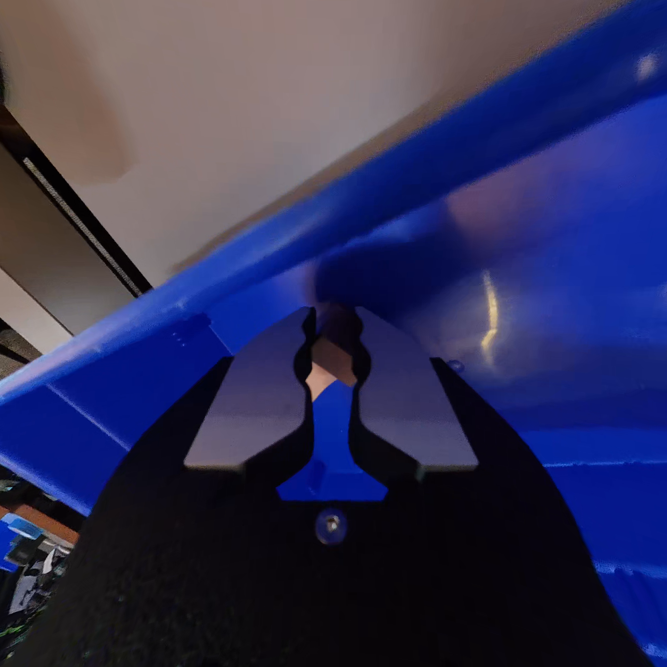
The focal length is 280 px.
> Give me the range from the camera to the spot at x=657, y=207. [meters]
0.095 m.
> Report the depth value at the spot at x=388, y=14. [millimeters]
87 mm.
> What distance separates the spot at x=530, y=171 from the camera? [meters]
0.099 m.
